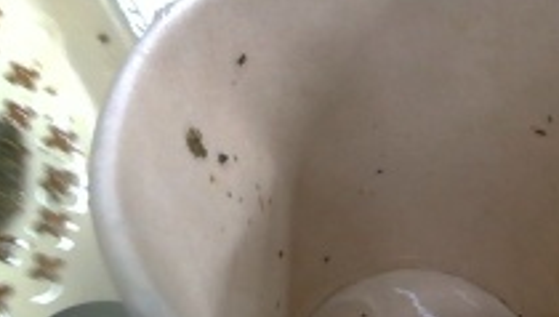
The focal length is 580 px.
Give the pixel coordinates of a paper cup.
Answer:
(453, 209)

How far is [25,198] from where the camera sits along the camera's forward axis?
149 mm

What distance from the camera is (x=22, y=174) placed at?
0.494 feet

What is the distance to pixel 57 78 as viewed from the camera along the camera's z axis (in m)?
0.164

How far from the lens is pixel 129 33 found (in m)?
0.157

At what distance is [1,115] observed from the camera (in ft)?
0.503

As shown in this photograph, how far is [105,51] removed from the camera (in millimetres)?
161

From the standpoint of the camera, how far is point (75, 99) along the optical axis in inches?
6.49
